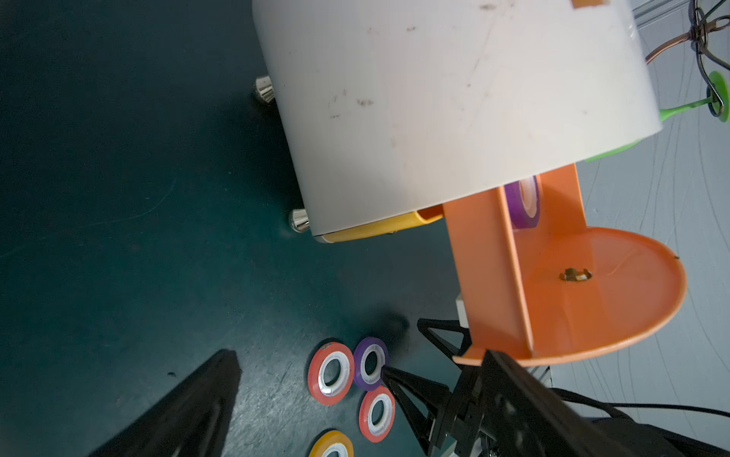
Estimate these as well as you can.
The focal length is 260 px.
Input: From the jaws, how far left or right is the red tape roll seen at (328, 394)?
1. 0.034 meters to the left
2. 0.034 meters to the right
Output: 1
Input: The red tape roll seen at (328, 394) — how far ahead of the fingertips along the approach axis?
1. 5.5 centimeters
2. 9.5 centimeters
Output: 2
